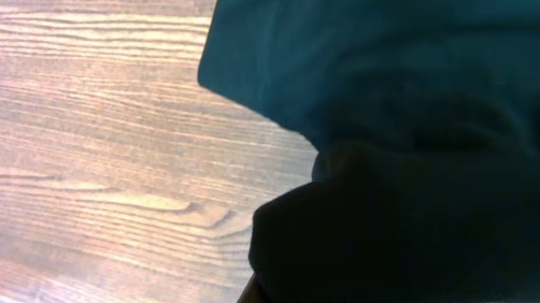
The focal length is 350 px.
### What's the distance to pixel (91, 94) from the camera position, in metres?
It's about 0.339 metres away.

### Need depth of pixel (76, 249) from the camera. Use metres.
The depth is 0.398 metres.

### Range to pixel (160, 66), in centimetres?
The depth is 30.4 centimetres.

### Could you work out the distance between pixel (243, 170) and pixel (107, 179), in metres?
Just about 0.149 metres.

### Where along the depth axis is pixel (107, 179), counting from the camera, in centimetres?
Roughly 35.8 centimetres.

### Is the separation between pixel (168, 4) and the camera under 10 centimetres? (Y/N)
N.

